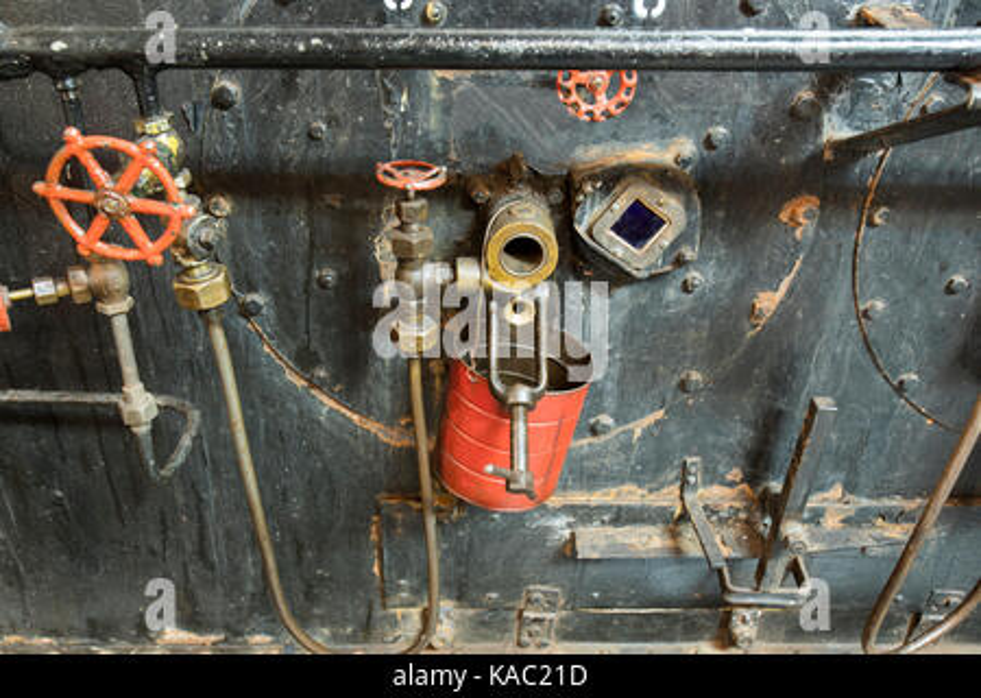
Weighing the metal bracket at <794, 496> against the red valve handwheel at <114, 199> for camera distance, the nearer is the red valve handwheel.
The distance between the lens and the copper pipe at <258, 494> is 5 feet.
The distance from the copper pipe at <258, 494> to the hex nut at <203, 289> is 1 foot.
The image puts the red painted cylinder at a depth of 4 feet.
